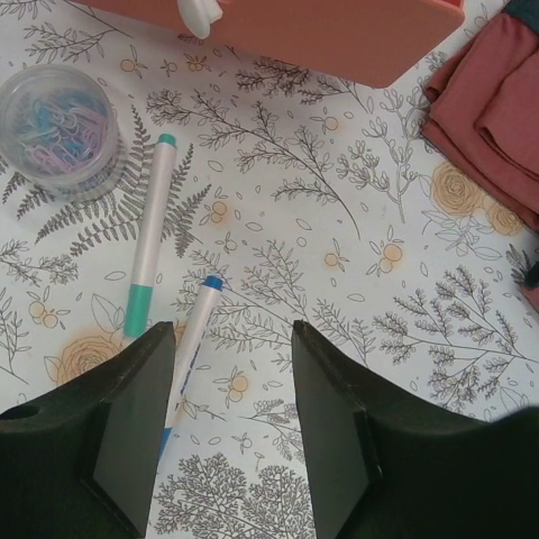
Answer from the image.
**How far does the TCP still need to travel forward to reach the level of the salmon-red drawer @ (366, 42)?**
Moving straight along its axis, the tool tip reaches the level of the salmon-red drawer @ (366, 42) after 11.1 centimetres.

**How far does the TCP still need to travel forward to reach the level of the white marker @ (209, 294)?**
Moving straight along its axis, the tool tip reaches the level of the white marker @ (209, 294) after 7.7 centimetres.

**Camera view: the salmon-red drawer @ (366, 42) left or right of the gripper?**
Relative to the gripper, the salmon-red drawer @ (366, 42) is on the right.

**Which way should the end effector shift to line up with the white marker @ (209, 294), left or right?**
Relative to the gripper, the white marker @ (209, 294) is on the left.

